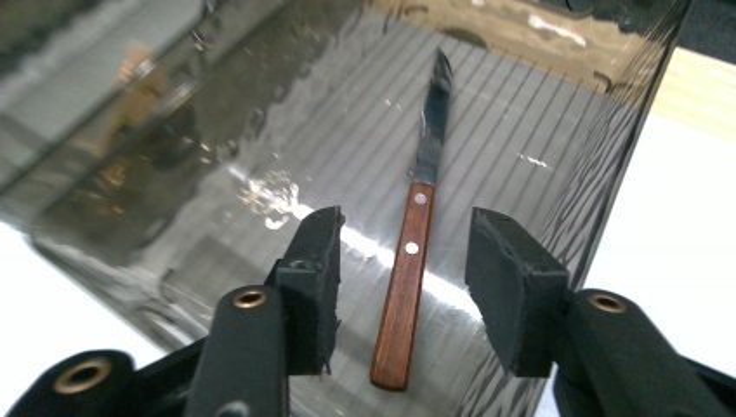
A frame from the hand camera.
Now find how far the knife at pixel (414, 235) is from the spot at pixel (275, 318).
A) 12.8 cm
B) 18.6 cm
A

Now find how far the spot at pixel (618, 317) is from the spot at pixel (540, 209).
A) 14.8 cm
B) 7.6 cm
A

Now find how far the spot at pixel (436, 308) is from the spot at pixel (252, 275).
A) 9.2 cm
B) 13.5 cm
A

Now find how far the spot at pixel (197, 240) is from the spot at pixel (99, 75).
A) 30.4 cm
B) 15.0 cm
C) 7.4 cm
B

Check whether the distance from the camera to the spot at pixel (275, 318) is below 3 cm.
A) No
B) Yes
A

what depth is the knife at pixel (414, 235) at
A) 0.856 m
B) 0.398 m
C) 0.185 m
C

